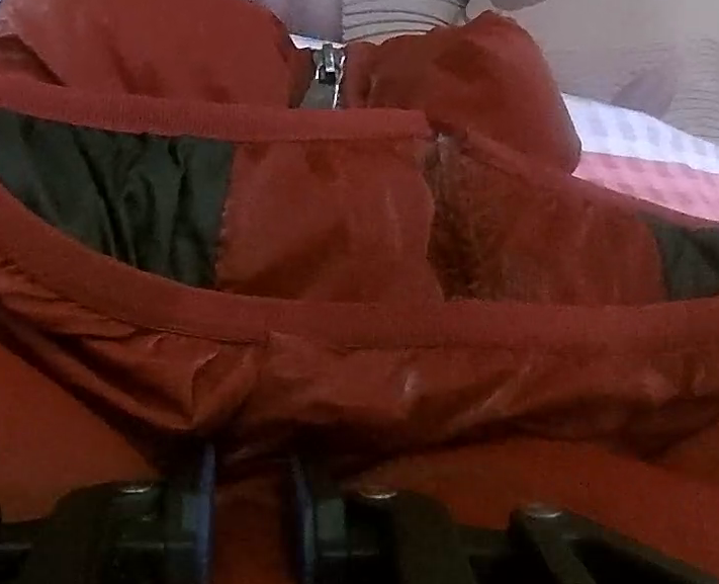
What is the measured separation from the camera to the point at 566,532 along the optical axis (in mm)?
91

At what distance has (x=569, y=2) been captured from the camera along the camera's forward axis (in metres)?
0.408

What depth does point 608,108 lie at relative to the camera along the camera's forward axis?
462 mm

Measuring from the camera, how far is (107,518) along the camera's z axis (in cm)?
9.0

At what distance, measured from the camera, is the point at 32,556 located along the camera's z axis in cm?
7.6

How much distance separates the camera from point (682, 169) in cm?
46.2

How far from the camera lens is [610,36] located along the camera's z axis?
42.7 cm

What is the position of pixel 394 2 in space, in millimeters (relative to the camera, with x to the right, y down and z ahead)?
(23, -162, 406)

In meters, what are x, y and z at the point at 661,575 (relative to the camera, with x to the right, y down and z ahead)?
(0.037, 0.033, 0.080)

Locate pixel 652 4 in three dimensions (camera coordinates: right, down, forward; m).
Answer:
(0.183, -0.171, 0.414)

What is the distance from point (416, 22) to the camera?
1.367 ft

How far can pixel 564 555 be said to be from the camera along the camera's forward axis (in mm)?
85
